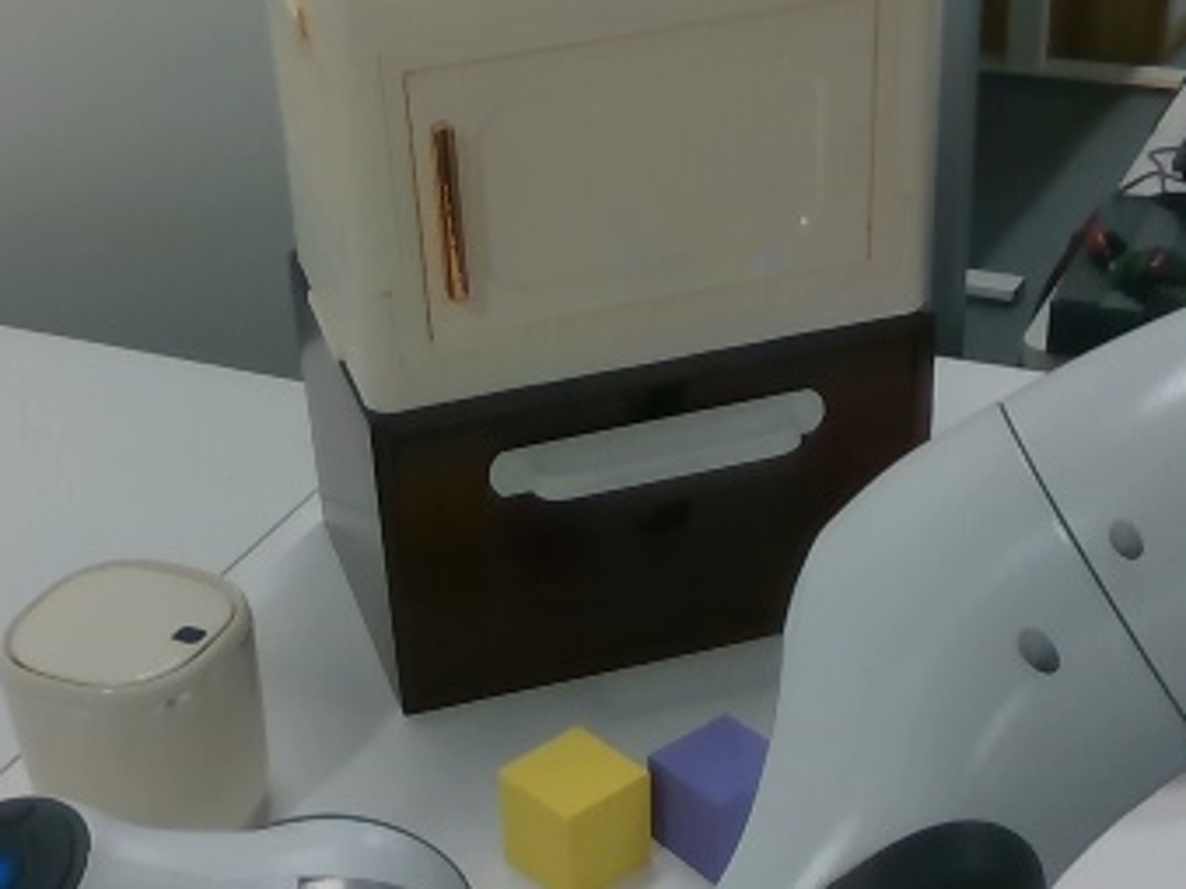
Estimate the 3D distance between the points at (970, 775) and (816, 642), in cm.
5.4
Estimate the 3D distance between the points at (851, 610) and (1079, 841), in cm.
8.2
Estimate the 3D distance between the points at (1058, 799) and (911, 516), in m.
0.080
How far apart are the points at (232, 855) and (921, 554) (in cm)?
21.8
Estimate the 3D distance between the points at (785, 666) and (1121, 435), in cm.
10.4
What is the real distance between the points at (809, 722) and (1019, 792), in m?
0.054
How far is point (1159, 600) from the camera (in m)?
0.517
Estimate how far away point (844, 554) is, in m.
0.561
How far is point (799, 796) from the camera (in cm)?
53.2
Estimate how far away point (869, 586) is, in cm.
54.8
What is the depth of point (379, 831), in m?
0.643
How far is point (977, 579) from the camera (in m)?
0.530
